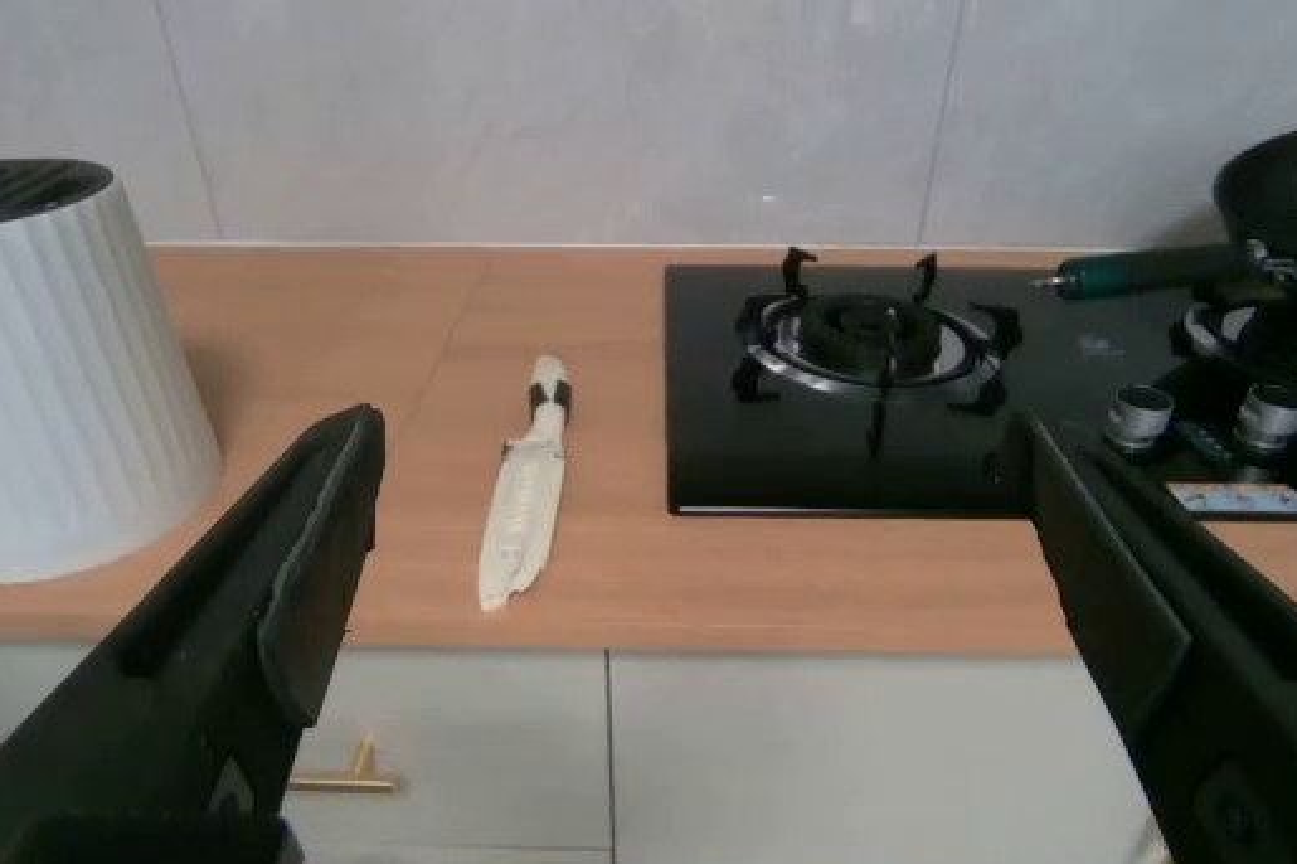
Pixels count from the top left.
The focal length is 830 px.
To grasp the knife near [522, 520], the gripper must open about 4.0cm.
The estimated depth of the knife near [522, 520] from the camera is 48.2cm.
